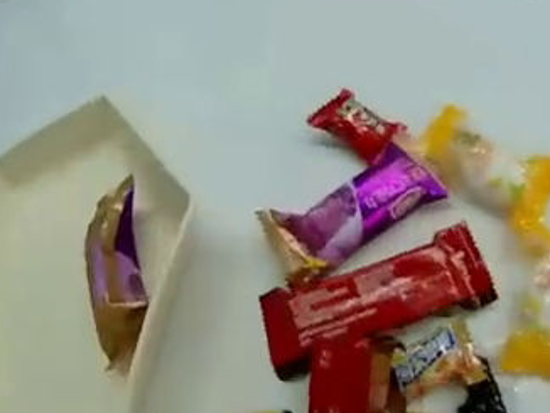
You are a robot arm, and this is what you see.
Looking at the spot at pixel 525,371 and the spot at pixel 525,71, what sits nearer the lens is the spot at pixel 525,371.
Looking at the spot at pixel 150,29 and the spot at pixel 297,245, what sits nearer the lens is the spot at pixel 297,245.
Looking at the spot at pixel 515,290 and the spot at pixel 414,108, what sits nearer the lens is the spot at pixel 515,290.
